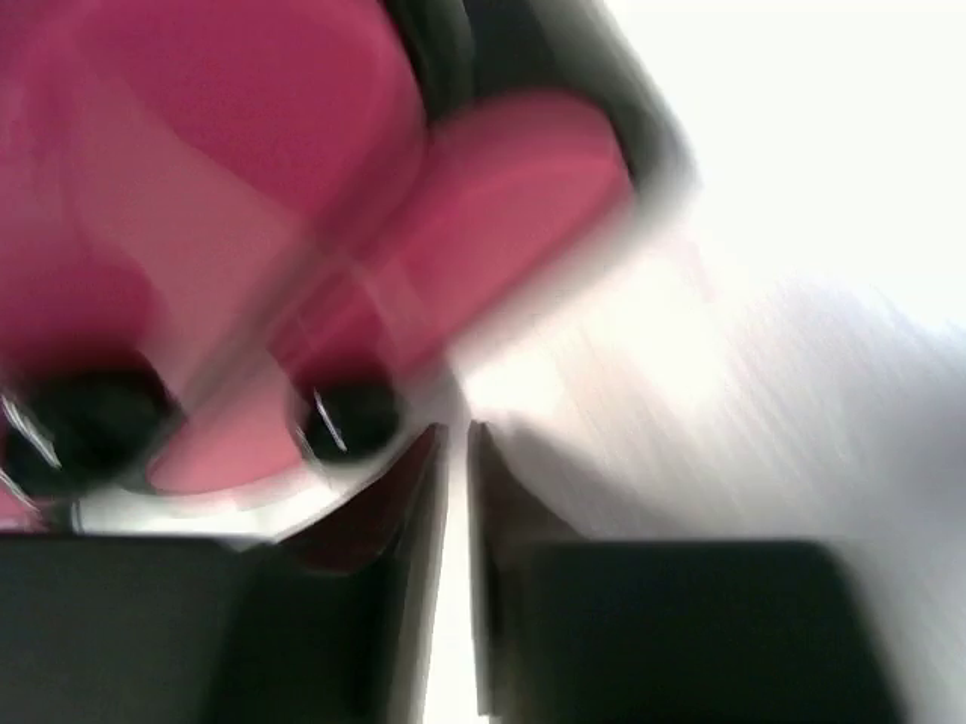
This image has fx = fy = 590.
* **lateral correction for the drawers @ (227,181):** Left.
